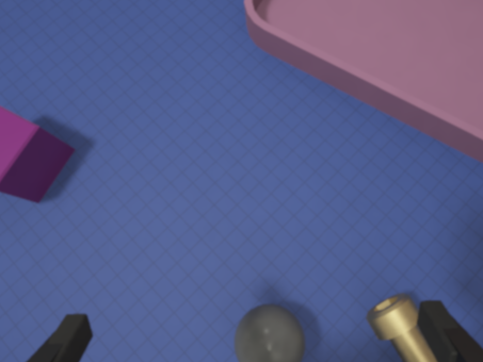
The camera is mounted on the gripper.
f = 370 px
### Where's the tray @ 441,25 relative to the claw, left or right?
right

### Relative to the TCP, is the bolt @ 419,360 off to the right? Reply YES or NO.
YES

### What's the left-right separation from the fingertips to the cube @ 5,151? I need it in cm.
left by 15.4 cm

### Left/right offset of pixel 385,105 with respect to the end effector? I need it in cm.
right by 9.5 cm

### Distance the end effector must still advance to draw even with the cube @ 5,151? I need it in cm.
12.5 cm

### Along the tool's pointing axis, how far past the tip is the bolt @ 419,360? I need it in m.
0.060 m

